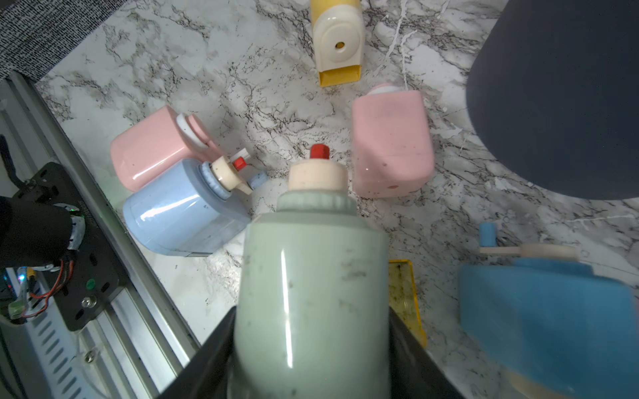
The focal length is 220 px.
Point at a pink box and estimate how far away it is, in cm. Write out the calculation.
Pixel: (393, 158)
Edge pixels: (351, 142), (430, 140)
Size in pixels = √((430 − 351)² + (142 − 140)²) = 79 px
Physical size ≈ 5.4 cm
Depth = focal length × physical size / size in pixels = 220 × 5.4 / 79 = 15.0 cm
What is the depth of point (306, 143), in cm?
25.5
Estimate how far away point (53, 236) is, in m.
0.232
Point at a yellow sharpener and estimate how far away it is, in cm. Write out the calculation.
Pixel: (335, 15)
Edge pixels: (313, 43), (364, 39)
Size in pixels = √((364 − 313)² + (43 − 39)²) = 51 px
Physical size ≈ 4.6 cm
Depth = focal length × physical size / size in pixels = 220 × 4.6 / 51 = 19.8 cm
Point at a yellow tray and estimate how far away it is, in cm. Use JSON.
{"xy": [402, 294], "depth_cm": 20.1}
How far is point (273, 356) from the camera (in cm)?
6.4
